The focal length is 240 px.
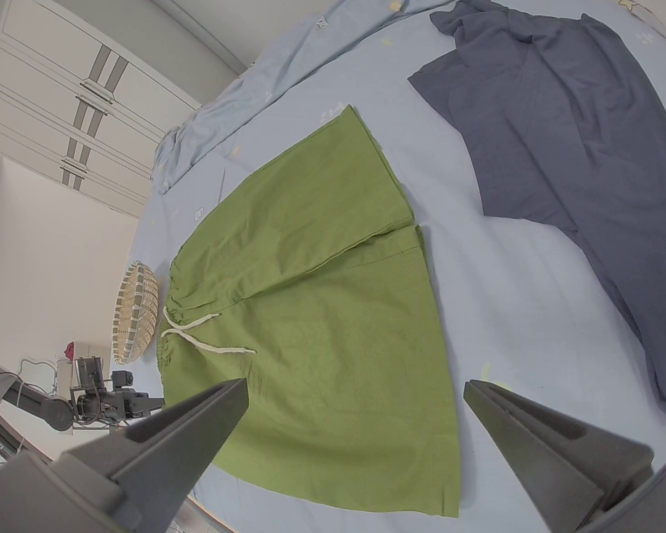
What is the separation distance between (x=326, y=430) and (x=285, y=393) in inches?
2.47

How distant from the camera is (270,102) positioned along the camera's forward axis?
0.539m

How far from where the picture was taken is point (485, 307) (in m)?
0.171

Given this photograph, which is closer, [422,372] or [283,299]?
[422,372]

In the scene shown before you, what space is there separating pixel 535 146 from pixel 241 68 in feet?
5.919

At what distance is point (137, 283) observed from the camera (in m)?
0.479

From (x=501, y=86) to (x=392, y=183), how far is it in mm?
188

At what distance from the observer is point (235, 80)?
827 millimetres

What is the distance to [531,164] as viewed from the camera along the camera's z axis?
0.555ft

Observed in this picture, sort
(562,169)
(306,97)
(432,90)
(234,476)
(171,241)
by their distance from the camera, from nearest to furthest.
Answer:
(562,169), (234,476), (432,90), (306,97), (171,241)

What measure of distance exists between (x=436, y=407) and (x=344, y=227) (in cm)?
19.5

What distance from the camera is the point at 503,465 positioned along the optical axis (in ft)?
0.398

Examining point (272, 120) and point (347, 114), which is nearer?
point (347, 114)

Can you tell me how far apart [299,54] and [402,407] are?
73.9 cm

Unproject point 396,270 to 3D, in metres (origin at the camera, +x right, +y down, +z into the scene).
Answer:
(0.058, 0.004, 0.216)

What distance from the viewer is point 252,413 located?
0.260m

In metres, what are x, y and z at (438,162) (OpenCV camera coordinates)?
(0.115, -0.116, 0.237)

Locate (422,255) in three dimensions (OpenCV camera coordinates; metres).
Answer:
(0.079, -0.010, 0.204)

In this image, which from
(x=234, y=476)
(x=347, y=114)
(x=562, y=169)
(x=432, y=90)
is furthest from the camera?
(x=347, y=114)

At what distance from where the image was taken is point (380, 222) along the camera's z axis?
235 millimetres

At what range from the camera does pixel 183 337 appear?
1.232 feet

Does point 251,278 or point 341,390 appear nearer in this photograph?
point 341,390

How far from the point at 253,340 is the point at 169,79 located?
1370mm
